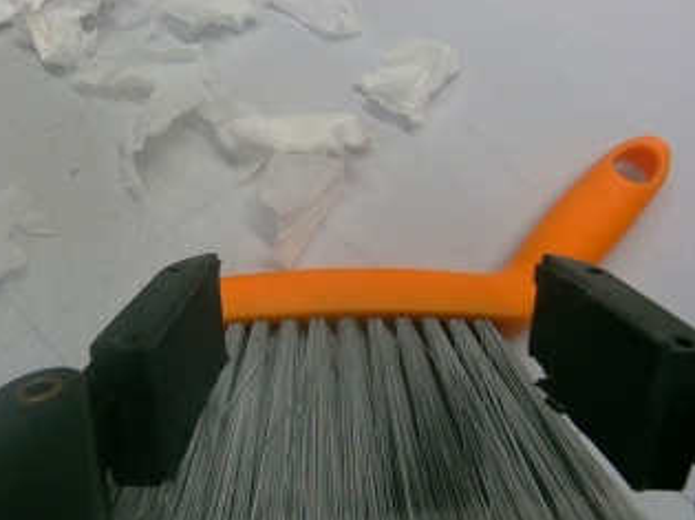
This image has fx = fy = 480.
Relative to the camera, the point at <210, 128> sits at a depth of 19.5 centimetres.
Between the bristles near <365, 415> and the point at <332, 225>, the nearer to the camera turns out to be the bristles near <365, 415>.
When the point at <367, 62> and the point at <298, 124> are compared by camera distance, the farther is the point at <367, 62>.
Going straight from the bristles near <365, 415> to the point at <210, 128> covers 14.1 centimetres.
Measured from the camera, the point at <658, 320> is 7.2 centimetres away.
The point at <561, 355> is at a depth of 8.6 centimetres.
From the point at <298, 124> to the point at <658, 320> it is 14.7 centimetres.
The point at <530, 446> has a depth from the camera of 9.7 centimetres.
